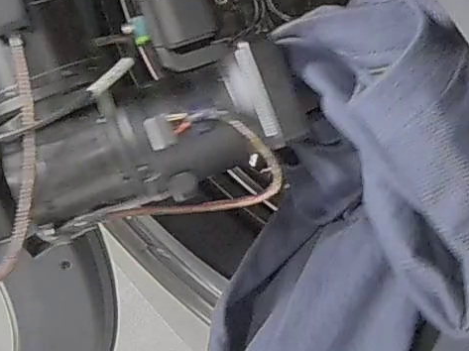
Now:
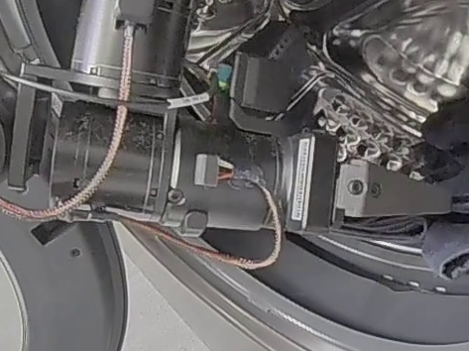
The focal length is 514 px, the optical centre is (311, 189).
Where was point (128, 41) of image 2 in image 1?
moved
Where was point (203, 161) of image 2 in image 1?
moved
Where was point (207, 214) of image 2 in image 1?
moved
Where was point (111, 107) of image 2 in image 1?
moved
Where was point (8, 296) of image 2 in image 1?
out of view
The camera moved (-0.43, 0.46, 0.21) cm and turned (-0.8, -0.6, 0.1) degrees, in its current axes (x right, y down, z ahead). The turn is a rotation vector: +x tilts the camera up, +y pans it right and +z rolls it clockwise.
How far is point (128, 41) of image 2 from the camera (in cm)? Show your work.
Match in image 1: it moved, so can't triangulate
Estimated depth ~ 21.4 cm
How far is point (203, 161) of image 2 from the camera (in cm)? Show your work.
Match in image 1: it moved, so can't triangulate
Estimated depth ~ 23.8 cm
